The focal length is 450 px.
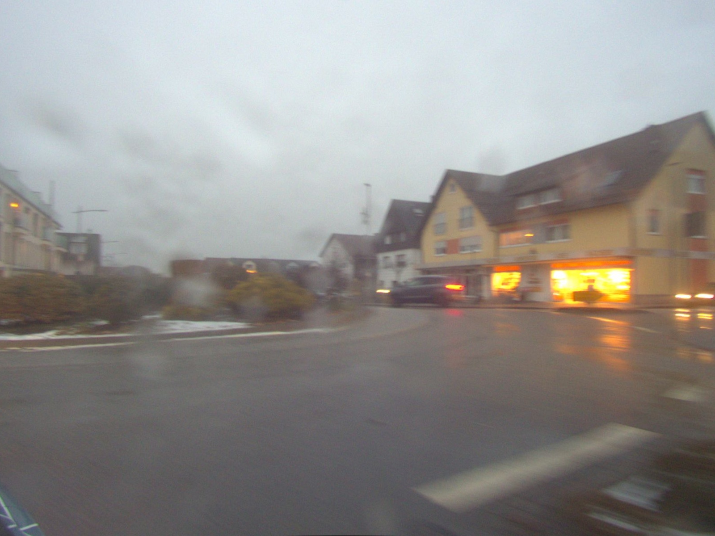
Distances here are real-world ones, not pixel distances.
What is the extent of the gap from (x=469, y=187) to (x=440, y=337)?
33425mm

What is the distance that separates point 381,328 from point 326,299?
9.45 feet

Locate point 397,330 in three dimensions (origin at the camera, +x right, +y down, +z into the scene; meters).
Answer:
(1.04, 1.57, 11.48)

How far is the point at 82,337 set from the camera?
960cm

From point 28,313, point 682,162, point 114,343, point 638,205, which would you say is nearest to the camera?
point 114,343

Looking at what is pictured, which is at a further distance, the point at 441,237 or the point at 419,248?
the point at 419,248

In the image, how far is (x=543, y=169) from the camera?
130 ft

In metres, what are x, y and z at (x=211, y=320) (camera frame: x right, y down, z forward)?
(-3.79, 1.33, 11.46)

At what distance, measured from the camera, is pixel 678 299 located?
23.9 m

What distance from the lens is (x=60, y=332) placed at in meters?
10.1

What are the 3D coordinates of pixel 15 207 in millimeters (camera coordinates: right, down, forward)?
(-30218, -5193, 38602)

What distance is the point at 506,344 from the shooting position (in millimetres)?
9488

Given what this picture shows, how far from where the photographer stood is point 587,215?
2962 centimetres

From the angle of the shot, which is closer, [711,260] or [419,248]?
[711,260]

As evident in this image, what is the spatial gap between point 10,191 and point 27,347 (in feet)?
115

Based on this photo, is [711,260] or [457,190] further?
[457,190]

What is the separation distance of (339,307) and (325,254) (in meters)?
56.8

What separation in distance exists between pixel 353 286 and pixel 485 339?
5.14 meters

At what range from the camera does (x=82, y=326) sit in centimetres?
1061

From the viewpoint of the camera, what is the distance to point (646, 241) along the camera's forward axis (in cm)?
2698

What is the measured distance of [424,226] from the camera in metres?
47.1

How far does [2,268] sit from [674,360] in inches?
1550

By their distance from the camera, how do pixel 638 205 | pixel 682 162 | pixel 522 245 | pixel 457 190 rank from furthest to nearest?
pixel 457 190 > pixel 522 245 > pixel 682 162 > pixel 638 205
